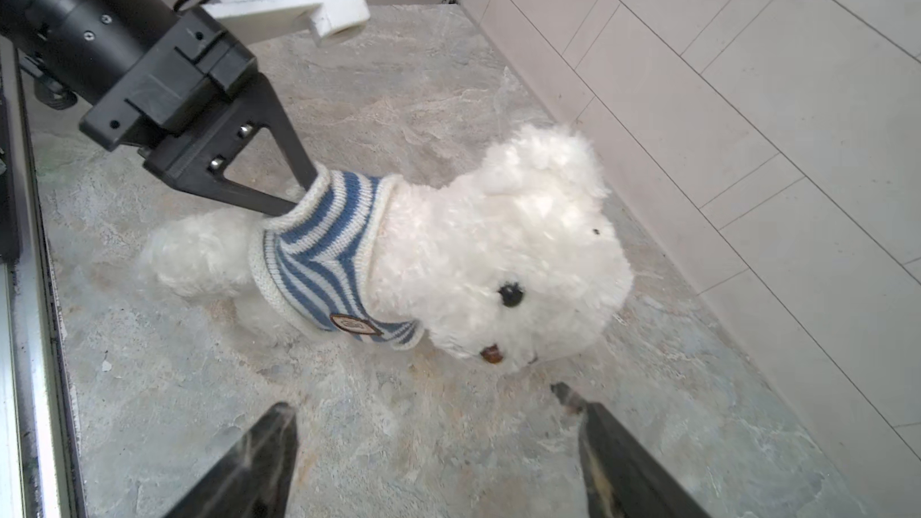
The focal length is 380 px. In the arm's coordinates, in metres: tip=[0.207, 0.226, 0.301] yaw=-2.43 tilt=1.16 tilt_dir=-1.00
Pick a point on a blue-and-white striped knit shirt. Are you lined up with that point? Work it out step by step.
Blue-and-white striped knit shirt: at (309, 259)
Where the gripper would land if it went straight down: (313, 503)
Gap right in the image ≈ -0.036 m
Gap up in the image ≈ 0.099 m
Image right, in the arm's axes = (cos(yaw), sin(yaw)) = (cos(-2.43), sin(-2.43)) = (-0.757, -0.653)
Image up, in the arm's axes = (-sin(yaw), cos(yaw)) = (0.653, -0.757)
Move = gap right × image right + gap up × image up = -0.036 × (-0.757, -0.653) + 0.099 × (0.653, -0.757) = (0.092, -0.051) m
New position = tip + move = (0.207, 0.226) + (0.092, -0.051) = (0.299, 0.175) m
Distance to move = √(0.092² + (-0.051)²) = 0.105 m
Lined up (within 0.02 m)? 0.105 ≥ 0.02, so no
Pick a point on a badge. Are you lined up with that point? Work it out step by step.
Badge: at (347, 323)
Where the gripper would land if it went straight down: (313, 503)
Gap right in the image ≈ -0.004 m
Gap up in the image ≈ 0.088 m
Image right, in the arm's axes = (cos(yaw), sin(yaw)) = (cos(-2.43), sin(-2.43)) = (-0.757, -0.653)
Image up, in the arm's axes = (-sin(yaw), cos(yaw)) = (0.653, -0.757)
Move = gap right × image right + gap up × image up = -0.004 × (-0.757, -0.653) + 0.088 × (0.653, -0.757) = (0.060, -0.064) m
New position = tip + move = (0.207, 0.226) + (0.060, -0.064) = (0.267, 0.162) m
Distance to move = √(0.060² + (-0.064)²) = 0.088 m
Lined up (within 0.02 m)? 0.088 ≥ 0.02, so no
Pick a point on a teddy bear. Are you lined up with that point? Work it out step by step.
Teddy bear: at (488, 264)
Where the gripper would land if it went straight down: (313, 503)
Gap right in the image ≈ 0.054 m
Gap up in the image ≈ 0.084 m
Image right, in the arm's axes = (cos(yaw), sin(yaw)) = (cos(-2.43), sin(-2.43)) = (-0.757, -0.653)
Image up, in the arm's axes = (-sin(yaw), cos(yaw)) = (0.653, -0.757)
Move = gap right × image right + gap up × image up = 0.054 × (-0.757, -0.653) + 0.084 × (0.653, -0.757) = (0.014, -0.099) m
New position = tip + move = (0.207, 0.226) + (0.014, -0.099) = (0.221, 0.127) m
Distance to move = √(0.014² + (-0.099)²) = 0.100 m
Lined up (within 0.02 m)? 0.100 ≥ 0.02, so no
